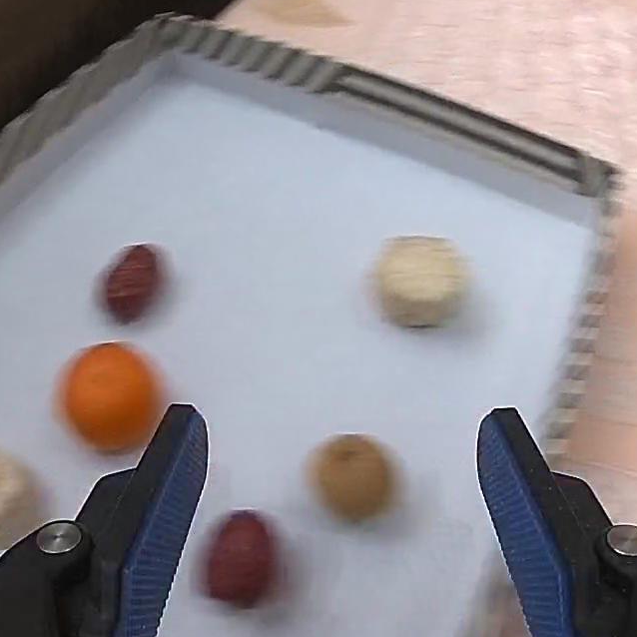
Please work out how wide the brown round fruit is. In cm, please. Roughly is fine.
2 cm

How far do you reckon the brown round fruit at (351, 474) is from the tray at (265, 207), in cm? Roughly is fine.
12 cm

